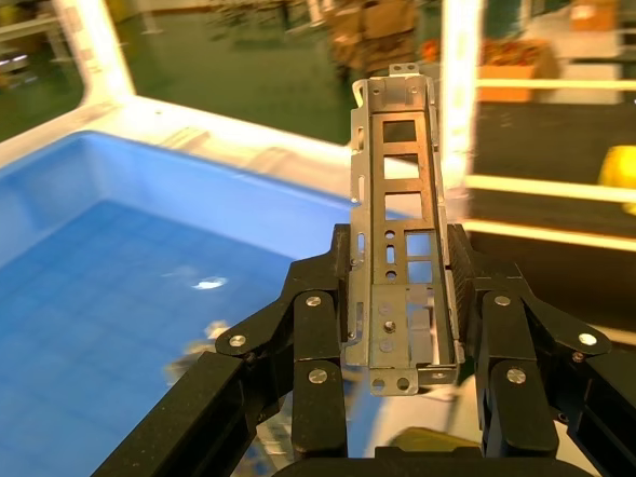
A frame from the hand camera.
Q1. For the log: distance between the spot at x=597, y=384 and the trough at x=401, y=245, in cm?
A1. ~7.6 centimeters

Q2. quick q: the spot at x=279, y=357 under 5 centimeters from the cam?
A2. no

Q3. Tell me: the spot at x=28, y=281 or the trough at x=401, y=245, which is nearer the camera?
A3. the trough at x=401, y=245

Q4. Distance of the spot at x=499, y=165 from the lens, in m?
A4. ~1.140 meters

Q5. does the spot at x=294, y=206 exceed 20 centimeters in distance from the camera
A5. yes

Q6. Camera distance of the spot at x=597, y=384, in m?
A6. ~0.091 meters

